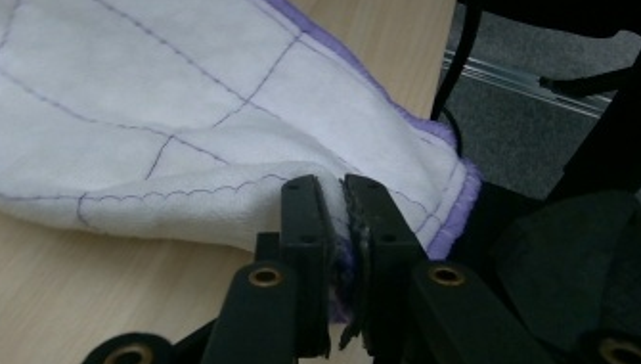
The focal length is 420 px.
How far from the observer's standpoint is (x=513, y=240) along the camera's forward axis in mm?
248

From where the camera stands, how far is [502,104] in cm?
111.8

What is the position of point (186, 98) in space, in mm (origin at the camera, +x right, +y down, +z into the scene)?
(-52, -32, 159)

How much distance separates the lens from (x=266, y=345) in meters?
0.054

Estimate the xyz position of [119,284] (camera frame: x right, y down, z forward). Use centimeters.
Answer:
(-6.3, 3.2, 12.7)

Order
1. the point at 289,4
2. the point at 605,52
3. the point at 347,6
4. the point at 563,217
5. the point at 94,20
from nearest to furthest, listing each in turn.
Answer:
the point at 94,20
the point at 289,4
the point at 347,6
the point at 563,217
the point at 605,52

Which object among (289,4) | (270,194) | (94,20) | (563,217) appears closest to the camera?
(270,194)

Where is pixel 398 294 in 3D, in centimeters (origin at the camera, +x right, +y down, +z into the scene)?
(1.5, 2.1, 7.9)

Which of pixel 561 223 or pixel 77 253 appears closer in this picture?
pixel 77 253

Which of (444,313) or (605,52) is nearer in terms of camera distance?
(444,313)

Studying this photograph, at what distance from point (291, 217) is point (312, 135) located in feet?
0.259

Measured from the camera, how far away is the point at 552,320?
0.217 meters

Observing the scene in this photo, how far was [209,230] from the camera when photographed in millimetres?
111

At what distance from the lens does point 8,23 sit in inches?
5.94

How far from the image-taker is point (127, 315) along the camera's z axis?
4.82 inches

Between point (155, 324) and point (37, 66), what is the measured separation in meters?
0.106

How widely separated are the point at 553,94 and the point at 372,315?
1295 millimetres

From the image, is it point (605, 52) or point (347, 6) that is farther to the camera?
point (605, 52)

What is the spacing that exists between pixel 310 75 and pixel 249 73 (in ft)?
0.083

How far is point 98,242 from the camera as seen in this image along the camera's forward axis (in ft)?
0.436

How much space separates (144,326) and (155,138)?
0.059m

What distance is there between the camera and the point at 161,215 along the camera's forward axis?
10.6cm

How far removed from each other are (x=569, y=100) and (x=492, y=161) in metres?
0.361
